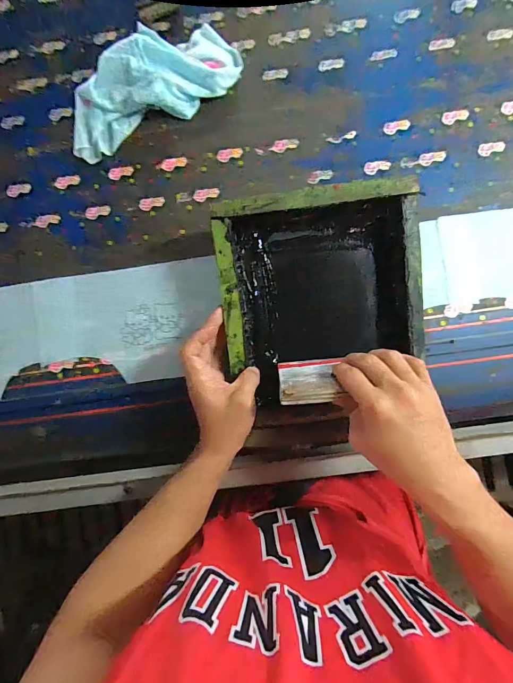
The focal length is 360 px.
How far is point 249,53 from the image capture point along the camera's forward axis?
49.6cm

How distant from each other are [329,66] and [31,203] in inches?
17.95

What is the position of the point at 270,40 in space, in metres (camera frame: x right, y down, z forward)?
(0.019, -0.421, 0.496)

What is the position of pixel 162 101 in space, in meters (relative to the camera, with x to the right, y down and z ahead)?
(-0.123, -0.317, 0.468)

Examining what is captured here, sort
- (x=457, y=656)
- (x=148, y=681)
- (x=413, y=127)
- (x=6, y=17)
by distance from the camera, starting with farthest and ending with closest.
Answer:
(x=6, y=17), (x=413, y=127), (x=457, y=656), (x=148, y=681)

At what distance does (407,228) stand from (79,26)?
1.817 feet

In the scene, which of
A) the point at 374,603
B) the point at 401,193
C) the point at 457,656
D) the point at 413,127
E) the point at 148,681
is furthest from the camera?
the point at 413,127

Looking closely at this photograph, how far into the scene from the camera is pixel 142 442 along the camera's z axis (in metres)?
0.55

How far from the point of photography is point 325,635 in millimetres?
266

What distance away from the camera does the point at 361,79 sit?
18.90 inches

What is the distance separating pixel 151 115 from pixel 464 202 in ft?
1.44

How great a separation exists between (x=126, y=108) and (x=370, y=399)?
0.50m

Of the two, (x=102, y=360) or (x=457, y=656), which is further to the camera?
(x=102, y=360)

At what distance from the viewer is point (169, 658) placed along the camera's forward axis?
22.4cm

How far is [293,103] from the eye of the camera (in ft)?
1.60

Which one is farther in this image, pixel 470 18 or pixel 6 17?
pixel 6 17

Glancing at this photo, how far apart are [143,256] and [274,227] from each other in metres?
0.19

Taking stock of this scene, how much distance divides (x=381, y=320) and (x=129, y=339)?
32.7 centimetres

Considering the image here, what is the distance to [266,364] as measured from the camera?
0.45 meters

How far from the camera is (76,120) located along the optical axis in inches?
19.75

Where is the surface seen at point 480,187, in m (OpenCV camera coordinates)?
(0.290, -0.200, 0.461)

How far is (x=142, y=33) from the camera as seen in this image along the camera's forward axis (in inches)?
18.92
